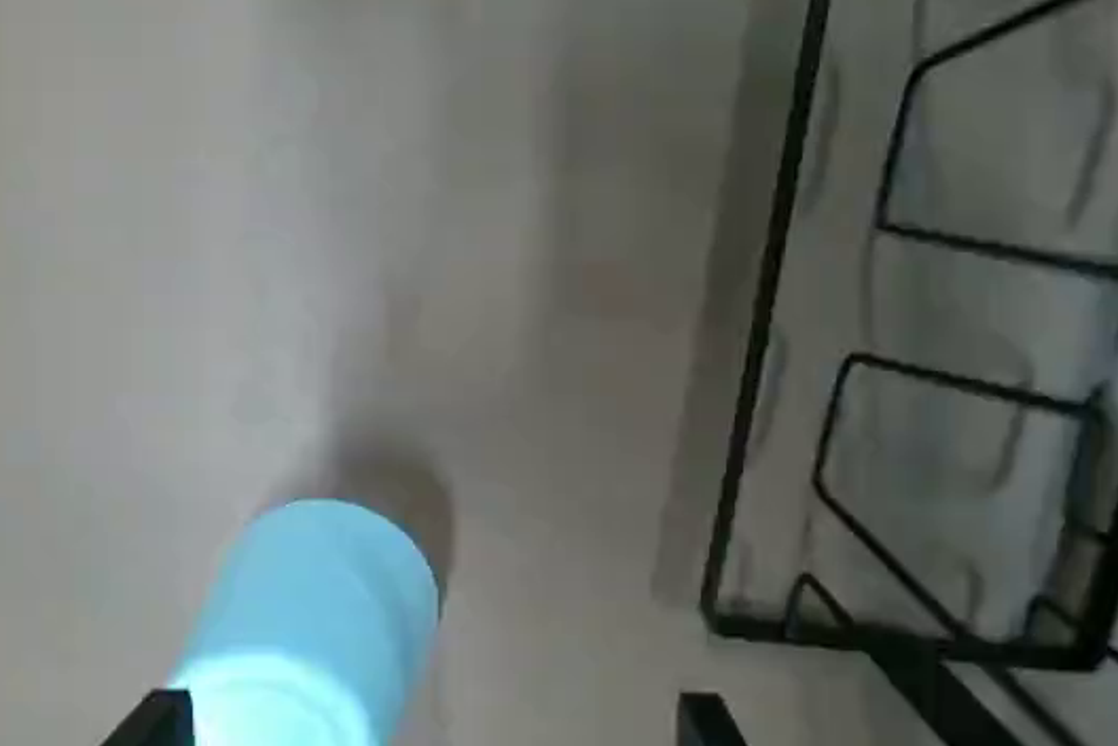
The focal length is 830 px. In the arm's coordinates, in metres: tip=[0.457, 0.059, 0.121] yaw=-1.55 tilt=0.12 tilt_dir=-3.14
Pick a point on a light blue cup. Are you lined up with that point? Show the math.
Light blue cup: at (303, 662)
Going straight down, the gripper lands at: (465, 507)
Gap right in the image ≈ -0.033 m
Gap up in the image ≈ -0.006 m
Image right, in the arm's axes = (cos(yaw), sin(yaw)) = (cos(-1.55), sin(-1.55)) = (0.021, -1.000)
Image up, in the arm's axes = (-sin(yaw), cos(yaw)) = (1.000, 0.021)
Move = gap right * image right + gap up * image up = -0.033 * (0.021, -1.000) + (-0.006) * (1.000, 0.021) = (-0.007, 0.033) m
New position = tip + move = (0.457, 0.059) + (-0.007, 0.033) = (0.450, 0.092) m
Length of the move = sqrt((-0.007)^2 + 0.033^2) = 0.034 m
Lined up (within 0.02 m)? 0.034 >= 0.02, so no
